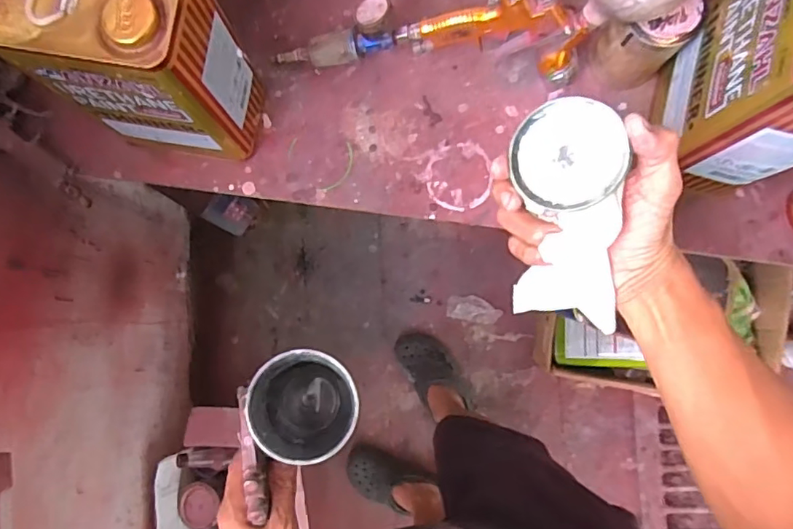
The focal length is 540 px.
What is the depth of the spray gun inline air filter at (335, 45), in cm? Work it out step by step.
Opposite edges: (275, 61), (395, 37)
Real size ~ 13.7 cm
Apparent size = sqrt((395 - 275)**2 + (61 - 37)**2) = 122 px
Depth = focal length * real size / apparent size = 540 * 13.7 / 122 = 60.6 cm
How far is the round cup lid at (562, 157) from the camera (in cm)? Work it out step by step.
Opposite edges: (507, 156), (632, 156)
Real size ~ 8.7 cm
Apparent size = 632 - 507 = 125 px
Depth = focal length * real size / apparent size = 540 * 8.7 / 125 = 37.6 cm
